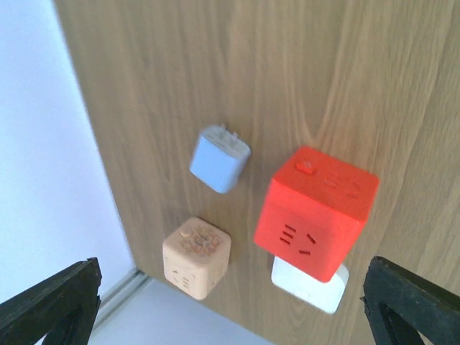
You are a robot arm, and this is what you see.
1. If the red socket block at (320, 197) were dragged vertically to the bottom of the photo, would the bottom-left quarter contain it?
no
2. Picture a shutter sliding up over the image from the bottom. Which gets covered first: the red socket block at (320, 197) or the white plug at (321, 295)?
the white plug
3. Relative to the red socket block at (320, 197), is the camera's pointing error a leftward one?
yes
